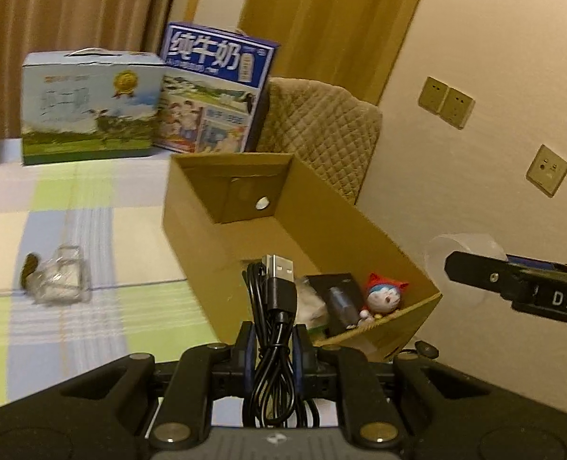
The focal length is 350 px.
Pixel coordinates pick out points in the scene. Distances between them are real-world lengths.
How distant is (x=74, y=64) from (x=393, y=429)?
659 mm

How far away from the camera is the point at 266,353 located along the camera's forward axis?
135 millimetres

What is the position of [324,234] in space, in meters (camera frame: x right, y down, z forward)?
(0.062, 0.006, 0.536)

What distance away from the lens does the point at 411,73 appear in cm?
90.7

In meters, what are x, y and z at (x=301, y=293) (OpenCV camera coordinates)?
(0.021, 0.074, 0.408)

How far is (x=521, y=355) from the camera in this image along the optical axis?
2.196ft

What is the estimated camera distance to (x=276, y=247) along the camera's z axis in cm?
57.6

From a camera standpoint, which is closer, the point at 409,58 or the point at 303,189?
the point at 303,189

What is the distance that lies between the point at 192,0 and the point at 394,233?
94.4cm

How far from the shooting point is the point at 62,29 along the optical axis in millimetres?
1088

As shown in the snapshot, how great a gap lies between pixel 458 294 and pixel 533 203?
0.641m

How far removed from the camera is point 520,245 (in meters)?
0.683

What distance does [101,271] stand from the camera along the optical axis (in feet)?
1.375

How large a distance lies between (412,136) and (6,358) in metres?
1.012

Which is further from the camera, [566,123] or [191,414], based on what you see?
[566,123]

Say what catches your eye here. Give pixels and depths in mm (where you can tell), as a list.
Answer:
- black cable [273,323]
- small toy [381,293]: 386 mm
- checked table [0,323]: 300 mm
- open box [208,238]: 365 mm
- clear bag [60,276]

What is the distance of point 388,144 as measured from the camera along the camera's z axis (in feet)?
3.307
